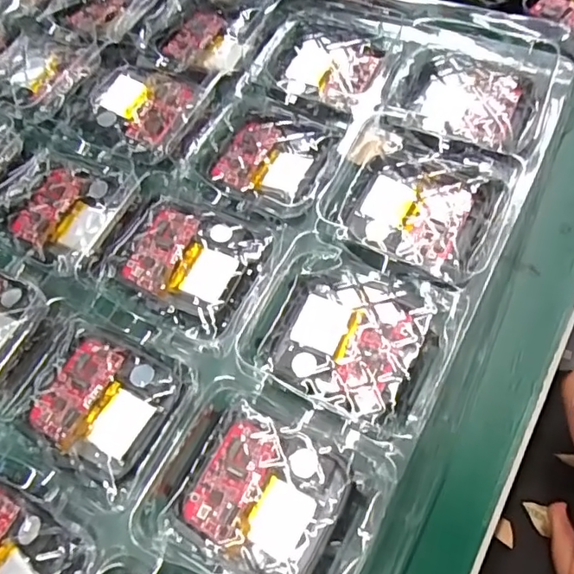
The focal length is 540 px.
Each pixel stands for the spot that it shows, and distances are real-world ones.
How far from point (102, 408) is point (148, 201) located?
69 millimetres

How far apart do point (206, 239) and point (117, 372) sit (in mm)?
52

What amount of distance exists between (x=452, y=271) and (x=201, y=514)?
3.84 inches

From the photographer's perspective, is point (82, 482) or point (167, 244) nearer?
point (82, 482)

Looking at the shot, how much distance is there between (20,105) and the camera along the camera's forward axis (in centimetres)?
21.3

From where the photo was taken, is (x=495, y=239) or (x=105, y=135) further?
(x=105, y=135)

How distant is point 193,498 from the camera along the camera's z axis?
146 millimetres

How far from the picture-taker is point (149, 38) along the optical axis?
22.6cm

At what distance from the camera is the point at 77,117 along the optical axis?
207 mm

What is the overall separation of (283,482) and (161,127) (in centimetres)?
13.6

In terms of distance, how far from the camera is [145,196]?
0.184 metres

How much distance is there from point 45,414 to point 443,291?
0.123 meters

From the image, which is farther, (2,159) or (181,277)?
(2,159)

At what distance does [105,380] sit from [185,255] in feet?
0.155

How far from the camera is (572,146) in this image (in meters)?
0.193

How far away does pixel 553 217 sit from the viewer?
0.593ft

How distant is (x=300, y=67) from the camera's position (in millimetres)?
214

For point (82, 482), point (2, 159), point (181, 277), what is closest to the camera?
point (82, 482)

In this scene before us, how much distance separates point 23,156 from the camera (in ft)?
0.657

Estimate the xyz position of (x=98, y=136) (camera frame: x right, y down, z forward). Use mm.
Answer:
(-70, -56, 202)

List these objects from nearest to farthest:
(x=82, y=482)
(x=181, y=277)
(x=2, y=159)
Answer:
(x=82, y=482)
(x=181, y=277)
(x=2, y=159)

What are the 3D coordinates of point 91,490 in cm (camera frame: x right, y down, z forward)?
(-5.3, 5.5, 14.6)

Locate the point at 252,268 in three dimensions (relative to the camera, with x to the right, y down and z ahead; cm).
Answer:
(-1.0, -0.6, 16.7)
